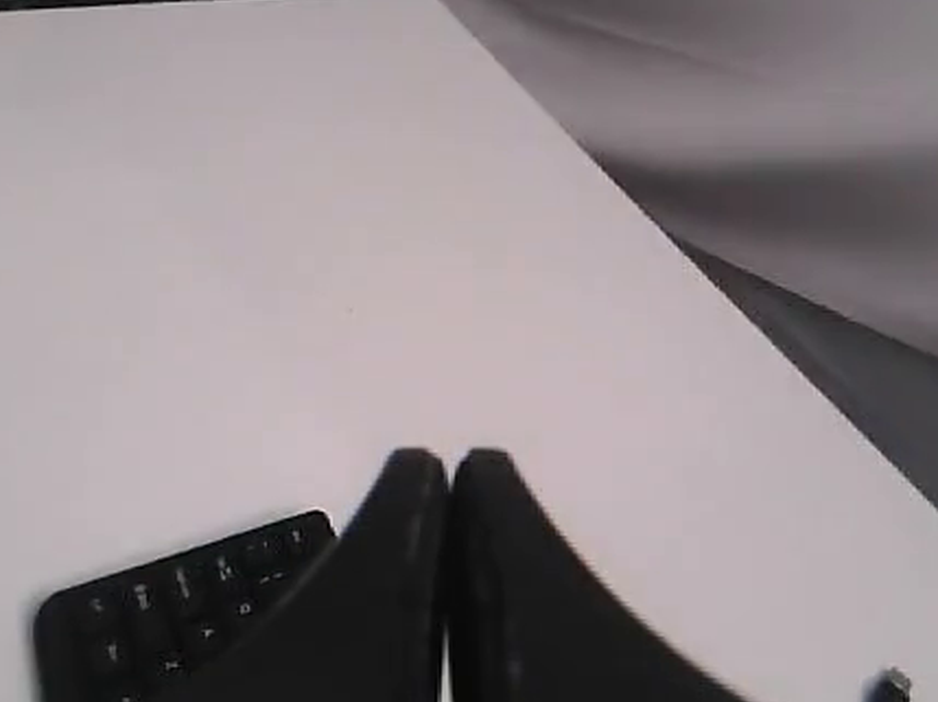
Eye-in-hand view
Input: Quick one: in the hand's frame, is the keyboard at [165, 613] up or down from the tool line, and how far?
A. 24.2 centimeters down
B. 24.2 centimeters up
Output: A. 24.2 centimeters down
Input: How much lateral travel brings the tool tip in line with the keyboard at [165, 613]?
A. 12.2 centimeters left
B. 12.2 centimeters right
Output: A. 12.2 centimeters left
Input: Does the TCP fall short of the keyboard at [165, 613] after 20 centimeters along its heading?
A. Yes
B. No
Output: A. Yes
